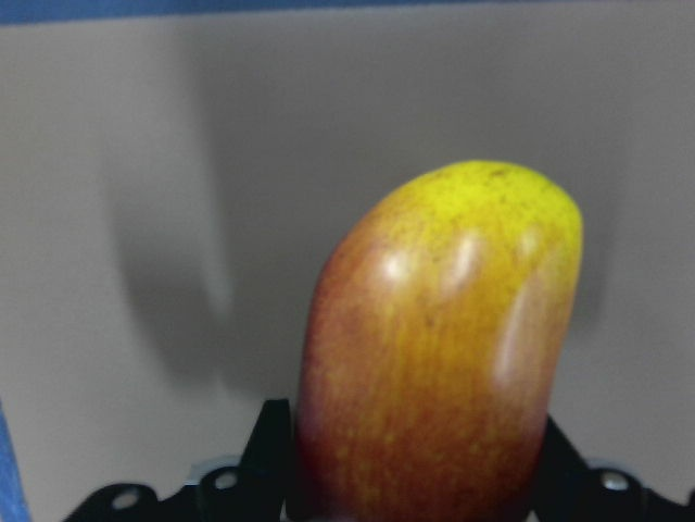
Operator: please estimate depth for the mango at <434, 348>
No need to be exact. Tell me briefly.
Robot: The estimated depth of the mango at <434, 348> from the camera is 11 cm.
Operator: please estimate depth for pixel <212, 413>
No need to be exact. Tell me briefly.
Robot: The estimated depth of pixel <212, 413> from the camera is 17 cm.
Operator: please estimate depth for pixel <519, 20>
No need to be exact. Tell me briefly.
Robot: The estimated depth of pixel <519, 20> from the camera is 14 cm.
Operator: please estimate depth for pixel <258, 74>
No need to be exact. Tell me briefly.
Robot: The estimated depth of pixel <258, 74> from the camera is 14 cm.
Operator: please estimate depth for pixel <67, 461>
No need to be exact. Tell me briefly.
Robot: The estimated depth of pixel <67, 461> from the camera is 17 cm.
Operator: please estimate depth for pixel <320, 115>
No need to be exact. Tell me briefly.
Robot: The estimated depth of pixel <320, 115> from the camera is 14 cm.
